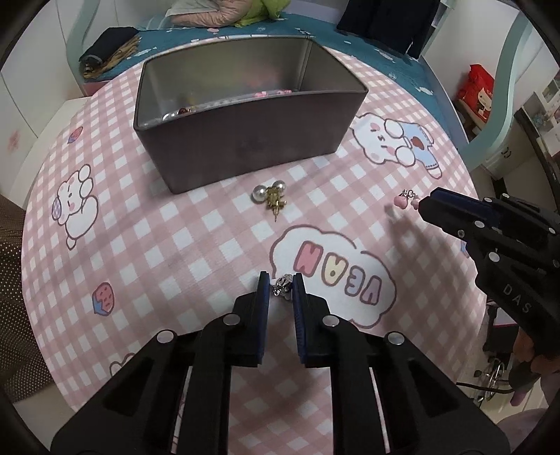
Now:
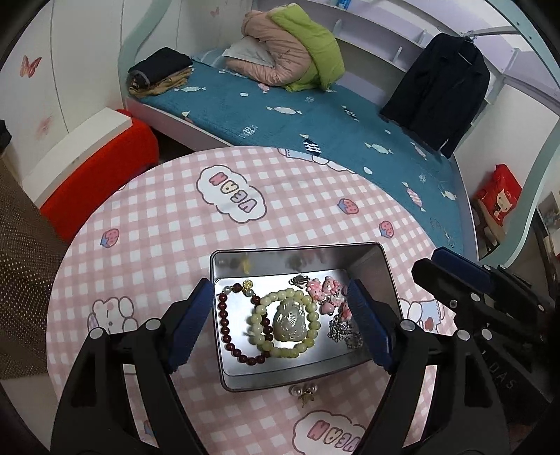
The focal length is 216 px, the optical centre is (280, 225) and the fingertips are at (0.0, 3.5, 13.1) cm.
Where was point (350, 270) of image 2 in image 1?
[301, 86]
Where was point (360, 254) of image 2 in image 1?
[298, 52]
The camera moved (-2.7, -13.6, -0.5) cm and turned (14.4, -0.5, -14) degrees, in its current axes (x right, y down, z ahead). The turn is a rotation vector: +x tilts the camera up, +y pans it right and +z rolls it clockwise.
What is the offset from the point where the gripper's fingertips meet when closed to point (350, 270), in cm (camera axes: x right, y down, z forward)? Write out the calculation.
Match in image 1: (301, 86)
Lens distortion: too large to triangulate
Estimated depth ≈ 21.5 cm
Right of the camera ≈ 7.5 cm
Down from the camera ≈ 4.8 cm
Offset = (right, down, depth) − fingertips = (7.5, 4.8, 21.5) − (0.0, 3.5, 13.1) = (7.5, 1.3, 8.4) cm
Between the fingers? no
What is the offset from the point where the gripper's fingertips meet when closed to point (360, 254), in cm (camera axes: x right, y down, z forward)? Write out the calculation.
Match in image 1: (298, 52)
Lens distortion: too large to triangulate
Estimated depth ≈ 19.1 cm
Right of the camera ≈ 7.5 cm
Down from the camera ≈ 2.8 cm
Offset = (right, down, depth) − fingertips = (7.5, 2.8, 19.1) − (0.0, 3.5, 13.1) = (7.5, -0.7, 6.0) cm
Between the fingers? no
